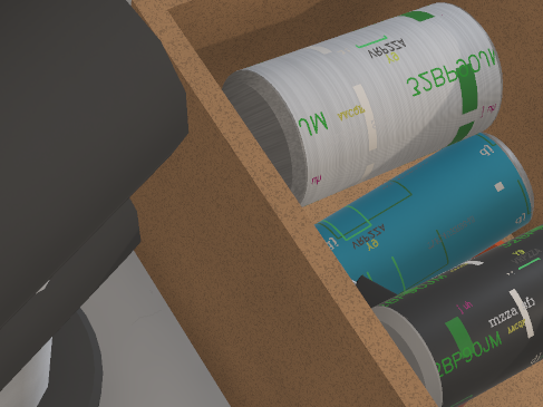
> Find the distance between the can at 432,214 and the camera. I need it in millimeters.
591 mm.
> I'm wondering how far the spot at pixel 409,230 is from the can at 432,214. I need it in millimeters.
13 mm.
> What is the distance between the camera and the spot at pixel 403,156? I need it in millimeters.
572 mm.
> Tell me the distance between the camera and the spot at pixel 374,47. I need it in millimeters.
563 mm.
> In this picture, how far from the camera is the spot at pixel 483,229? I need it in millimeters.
600 mm.
